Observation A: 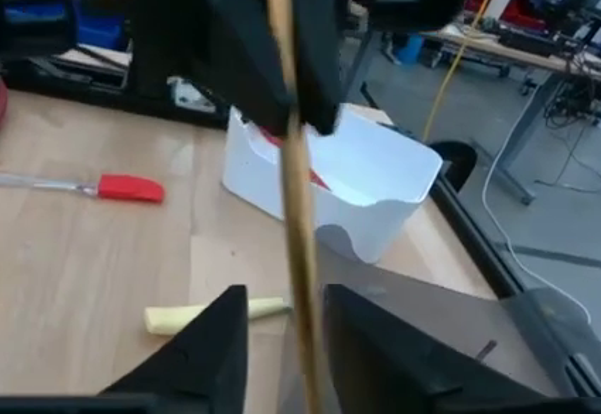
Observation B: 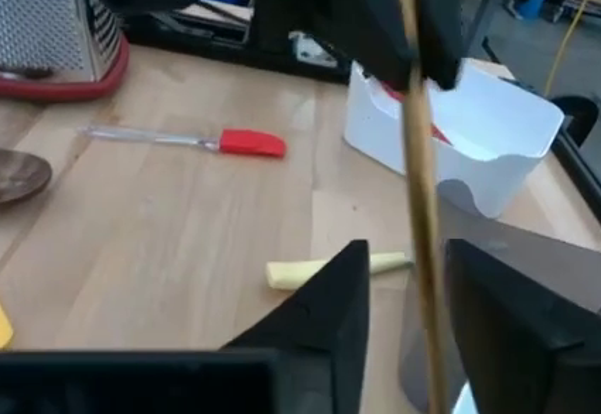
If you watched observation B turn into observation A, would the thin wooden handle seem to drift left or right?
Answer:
left
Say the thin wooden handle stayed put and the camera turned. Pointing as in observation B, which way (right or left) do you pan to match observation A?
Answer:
right
